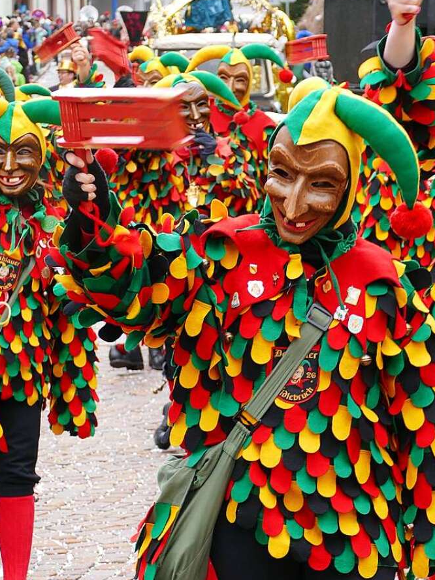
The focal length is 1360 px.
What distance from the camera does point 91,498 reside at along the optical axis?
717 cm

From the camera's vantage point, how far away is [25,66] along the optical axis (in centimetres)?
2978

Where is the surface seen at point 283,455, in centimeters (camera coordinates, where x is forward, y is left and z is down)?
(336, -16, 41)

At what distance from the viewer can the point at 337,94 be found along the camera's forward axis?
341 centimetres

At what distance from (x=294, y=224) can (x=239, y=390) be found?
441 mm

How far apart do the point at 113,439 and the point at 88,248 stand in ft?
17.5

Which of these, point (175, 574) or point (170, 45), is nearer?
point (175, 574)

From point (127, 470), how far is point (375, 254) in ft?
14.7

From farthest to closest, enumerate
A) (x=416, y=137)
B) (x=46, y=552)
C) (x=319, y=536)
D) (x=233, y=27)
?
(x=233, y=27) → (x=46, y=552) → (x=416, y=137) → (x=319, y=536)

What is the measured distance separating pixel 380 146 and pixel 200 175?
5306 millimetres

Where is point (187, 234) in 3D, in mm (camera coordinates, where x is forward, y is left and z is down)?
(3490, 78, -142)

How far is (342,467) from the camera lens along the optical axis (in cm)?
335

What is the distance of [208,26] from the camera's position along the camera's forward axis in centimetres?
2076

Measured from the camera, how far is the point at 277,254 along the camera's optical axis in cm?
345

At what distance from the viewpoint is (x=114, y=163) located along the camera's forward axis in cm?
334

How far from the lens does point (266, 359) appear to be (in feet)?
11.2

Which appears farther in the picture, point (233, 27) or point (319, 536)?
point (233, 27)

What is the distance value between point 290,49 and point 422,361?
20.6ft

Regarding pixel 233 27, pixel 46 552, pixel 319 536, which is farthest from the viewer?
pixel 233 27

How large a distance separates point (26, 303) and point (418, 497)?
2.34m

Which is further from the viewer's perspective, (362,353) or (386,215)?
(386,215)

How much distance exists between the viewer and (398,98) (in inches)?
173

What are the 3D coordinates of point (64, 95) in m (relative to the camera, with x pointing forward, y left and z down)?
(2.87, 0.32, -0.41)
